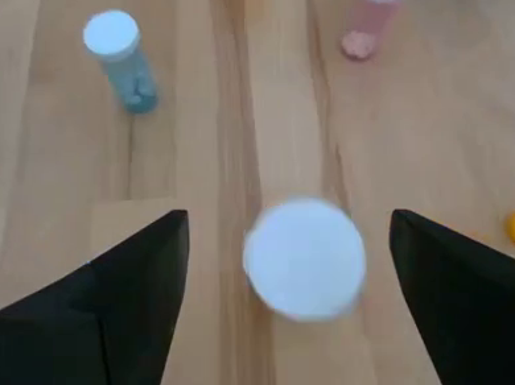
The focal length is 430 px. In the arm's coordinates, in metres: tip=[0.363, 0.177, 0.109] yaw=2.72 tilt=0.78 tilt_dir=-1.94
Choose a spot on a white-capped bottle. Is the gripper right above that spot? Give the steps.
White-capped bottle: pixel (305, 256)
Going straight down, the gripper lands at: (283, 260)
Gap right in the image ≈ 0.008 m
Gap up in the image ≈ 0.001 m
Image right, in the arm's axes = (cos(yaw), sin(yaw)) = (cos(2.72), sin(2.72)) = (-0.912, 0.409)
Image up, in the arm's axes = (-sin(yaw), cos(yaw)) = (-0.409, -0.912)
Move = gap right × image right + gap up × image up = 0.008 × (-0.912, 0.409) + 0.001 × (-0.409, -0.912) = (-0.008, 0.002) m
New position = tip + move = (0.363, 0.177) + (-0.008, 0.002) = (0.355, 0.179) m
Length of the move = √((-0.008)² + 0.002²) = 0.008 m
Lined up (within 0.02 m)? 0.008 < 0.02, so yes
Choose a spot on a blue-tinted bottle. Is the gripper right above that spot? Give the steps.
Blue-tinted bottle: pixel (119, 59)
Going straight down, the gripper lands at: (283, 260)
Gap right in the image ≈ -0.076 m
Gap up in the image ≈ 0.098 m
Image right, in the arm's axes = (cos(yaw), sin(yaw)) = (cos(2.72), sin(2.72)) = (-0.912, 0.409)
Image up, in the arm's axes = (-sin(yaw), cos(yaw)) = (-0.409, -0.912)
Move = gap right × image right + gap up × image up = -0.076 × (-0.912, 0.409) + 0.098 × (-0.409, -0.912) = (0.029, -0.120) m
New position = tip + move = (0.363, 0.177) + (0.029, -0.120) = (0.392, 0.057) m
Length of the move = √(0.029² + (-0.120)²) = 0.123 m
Lined up (within 0.02 m)? 0.123 ≥ 0.02, so no
